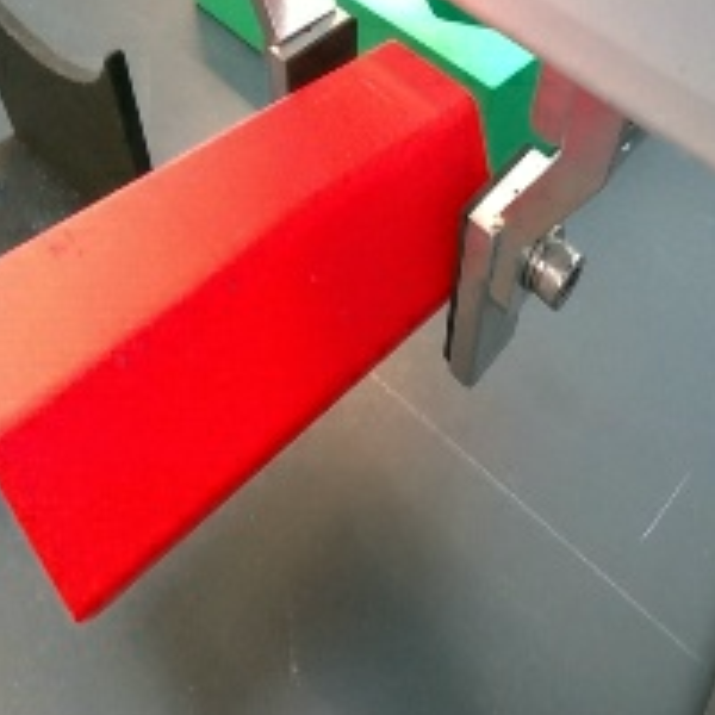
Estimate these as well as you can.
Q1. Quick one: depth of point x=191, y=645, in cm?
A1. around 15.8 cm

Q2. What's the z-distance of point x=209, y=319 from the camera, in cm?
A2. around 10.6 cm

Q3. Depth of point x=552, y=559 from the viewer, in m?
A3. around 0.170 m

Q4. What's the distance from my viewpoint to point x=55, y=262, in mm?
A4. around 106 mm

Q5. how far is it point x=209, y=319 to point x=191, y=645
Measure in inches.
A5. around 3.4 in

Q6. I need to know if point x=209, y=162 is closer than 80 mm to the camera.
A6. no

